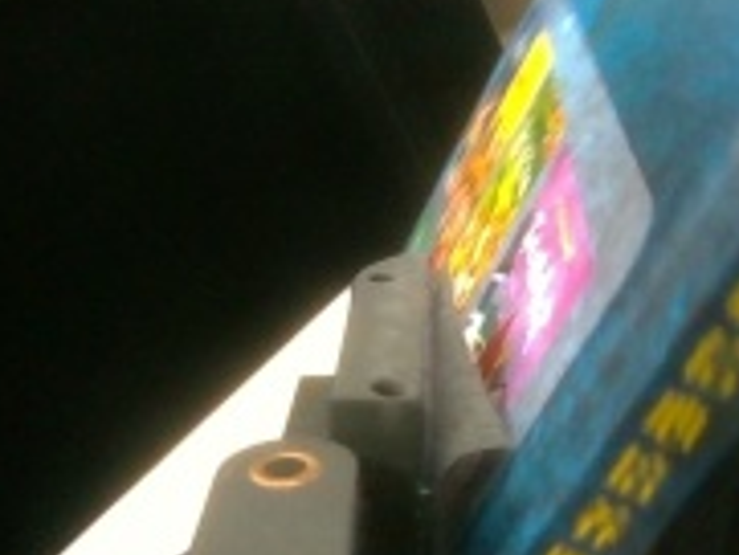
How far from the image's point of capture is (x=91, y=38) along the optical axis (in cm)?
138.2

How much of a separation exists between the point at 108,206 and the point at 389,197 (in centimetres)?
55.0

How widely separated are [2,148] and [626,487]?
4.431ft

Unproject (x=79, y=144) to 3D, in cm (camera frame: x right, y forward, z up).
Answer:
(-43.1, 136.0, 20.0)

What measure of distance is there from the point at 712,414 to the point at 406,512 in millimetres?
28

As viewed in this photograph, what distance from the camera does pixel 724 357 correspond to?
5.9 cm

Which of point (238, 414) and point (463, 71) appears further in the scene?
point (463, 71)

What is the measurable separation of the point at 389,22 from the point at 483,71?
18.4cm

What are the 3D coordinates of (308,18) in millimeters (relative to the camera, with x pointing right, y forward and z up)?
(-106, 1591, 464)

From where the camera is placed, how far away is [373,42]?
1566 millimetres

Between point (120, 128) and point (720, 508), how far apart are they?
4.633 ft

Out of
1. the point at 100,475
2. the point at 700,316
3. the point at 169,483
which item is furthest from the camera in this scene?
the point at 100,475

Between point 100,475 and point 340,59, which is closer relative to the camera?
point 100,475

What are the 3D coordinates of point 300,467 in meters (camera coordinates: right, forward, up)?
(-0.005, 0.072, -0.015)

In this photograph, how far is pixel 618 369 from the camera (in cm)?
6.5

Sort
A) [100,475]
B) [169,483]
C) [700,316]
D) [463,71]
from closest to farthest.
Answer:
[700,316] < [169,483] < [100,475] < [463,71]

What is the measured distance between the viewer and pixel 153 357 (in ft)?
4.631

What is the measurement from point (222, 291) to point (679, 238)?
1.457 m

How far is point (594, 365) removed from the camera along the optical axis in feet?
0.226

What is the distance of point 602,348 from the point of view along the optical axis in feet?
0.226

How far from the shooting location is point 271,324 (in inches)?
61.20

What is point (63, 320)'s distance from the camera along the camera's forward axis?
4.354 feet
